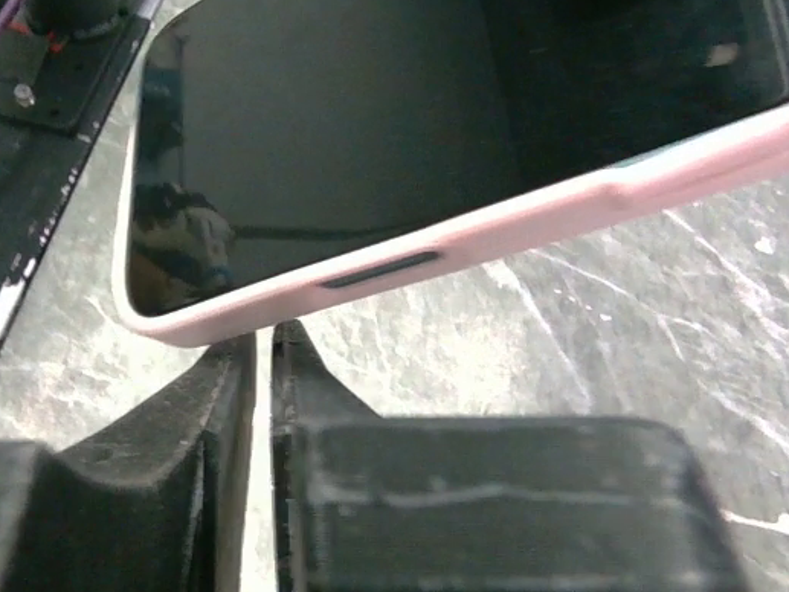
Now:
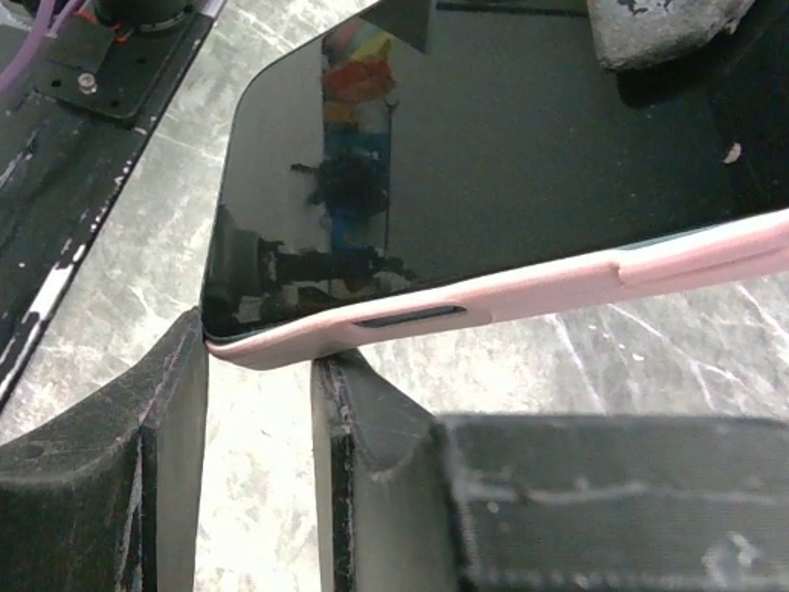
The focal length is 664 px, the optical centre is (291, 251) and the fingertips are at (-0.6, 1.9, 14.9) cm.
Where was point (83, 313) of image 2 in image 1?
[38, 328]
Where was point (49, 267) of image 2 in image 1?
[0, 285]
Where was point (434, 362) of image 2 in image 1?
[402, 342]
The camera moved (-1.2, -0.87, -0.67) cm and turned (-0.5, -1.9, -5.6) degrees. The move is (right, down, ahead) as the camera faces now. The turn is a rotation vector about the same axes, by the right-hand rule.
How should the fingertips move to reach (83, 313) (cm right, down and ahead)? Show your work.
Same point in image 1: (38, 328)
Lens distortion: small
With the camera's turn undone = (38, 328) rotated by (0.5, 1.9, 5.6) degrees = (57, 298)
Disparity in x = 57 - 83 = -26 px
Pixels from centre = 57 - 291 = -234 px
Depth = (focal length * move right - pixels from centre * move ahead) / disparity = (664 * (-1.2) - (-234) * (-0.67)) / (-26) = (-796.8 - 156.78) / (-26) = -953.58 / (-26) = 36.7 cm
Right of the camera = (x - centre x) * depth / focal length = (83 - 291) * 36.7 / 664 = -11.5 cm
Down from the camera = (y - centre y) * depth / focal length = (313 - 251) * 36.7 / 664 = 3.4 cm
Offset = (right, down, depth) - fingertips = (-11.5, 3.4, 36.7) - (-0.6, 1.9, 14.9) = (-10.9, 1.5, 21.8) cm
If I closed now, would that point be between the fingertips? no
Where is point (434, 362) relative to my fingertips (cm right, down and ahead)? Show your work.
Same point in image 1: (402, 342)
Lens distortion: small
With the camera's turn undone = (402, 342) rotated by (0.5, 1.9, 5.6) degrees = (415, 348)
Disparity in x = 415 - 434 = -19 px
Pixels from centre = 415 - 291 = 124 px
Depth = (focal length * move right - pixels from centre * move ahead) / disparity = (664 * (-1.2) - 124 * (-0.67)) / (-19) = (-796.8 - (-83.08)) / (-19) = -713.72 / (-19) = 37.6 cm
Right of the camera = (x - centre x) * depth / focal length = (434 - 291) * 37.6 / 664 = 8.1 cm
Down from the camera = (y - centre y) * depth / focal length = (362 - 251) * 37.6 / 664 = 6.3 cm
Offset = (right, down, depth) - fingertips = (8.1, 6.3, 37.6) - (-0.6, 1.9, 14.9) = (8.7, 4.4, 22.7) cm
If I closed now, would that point be between the fingertips? no
